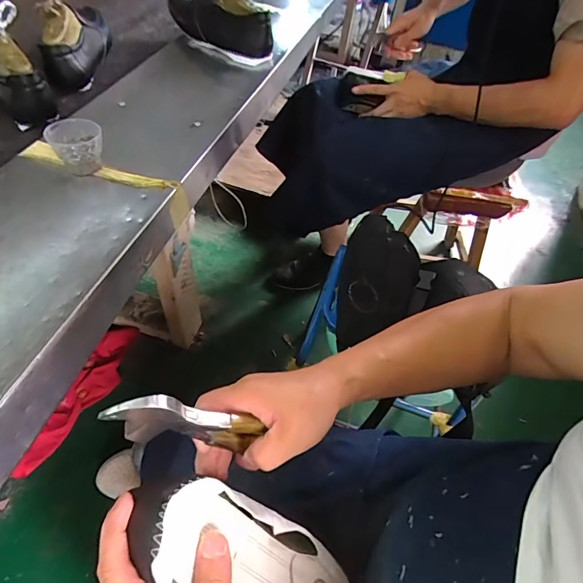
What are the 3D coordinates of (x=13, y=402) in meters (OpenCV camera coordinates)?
(-0.239, 0.095, 0.342)

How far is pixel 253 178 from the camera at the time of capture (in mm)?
1493

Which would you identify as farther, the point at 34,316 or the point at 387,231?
the point at 387,231

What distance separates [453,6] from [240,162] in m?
0.847

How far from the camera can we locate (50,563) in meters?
0.852

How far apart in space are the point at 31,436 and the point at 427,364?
14.39 inches

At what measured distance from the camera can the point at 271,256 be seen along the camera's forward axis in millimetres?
1399

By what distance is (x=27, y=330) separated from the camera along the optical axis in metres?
0.384

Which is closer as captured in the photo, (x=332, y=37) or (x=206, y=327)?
(x=206, y=327)

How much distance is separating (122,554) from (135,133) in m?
0.622

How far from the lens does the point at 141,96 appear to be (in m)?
0.675

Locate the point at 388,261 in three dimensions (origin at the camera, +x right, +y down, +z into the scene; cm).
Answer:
(17.3, -5.3, 71.3)

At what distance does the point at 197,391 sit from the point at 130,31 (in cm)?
90.2

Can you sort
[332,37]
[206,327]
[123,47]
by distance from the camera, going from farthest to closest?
[332,37]
[206,327]
[123,47]

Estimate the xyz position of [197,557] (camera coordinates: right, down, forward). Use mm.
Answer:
(-61, 173, 258)

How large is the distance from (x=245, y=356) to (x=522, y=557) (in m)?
0.953

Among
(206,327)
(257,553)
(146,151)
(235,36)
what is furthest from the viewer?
(206,327)

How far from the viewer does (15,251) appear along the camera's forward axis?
44.0cm

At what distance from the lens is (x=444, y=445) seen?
445 millimetres

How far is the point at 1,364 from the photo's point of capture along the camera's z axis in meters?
0.361

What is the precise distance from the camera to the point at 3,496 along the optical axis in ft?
2.923

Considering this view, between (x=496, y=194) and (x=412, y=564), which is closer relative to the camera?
(x=412, y=564)

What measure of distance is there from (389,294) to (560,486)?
1.394ft
